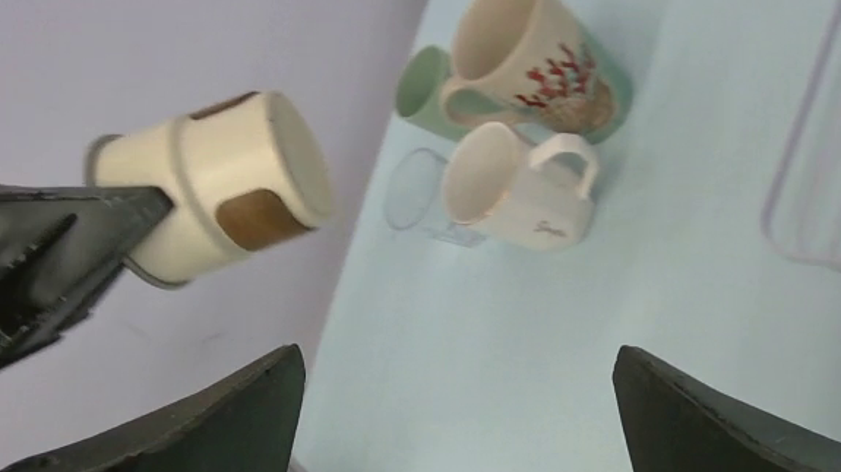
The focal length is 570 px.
Camera depth of the tan cup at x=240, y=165 relative to the mug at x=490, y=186: closer.
Carrying the mug to the tan cup means a horizontal move to the left in the frame.
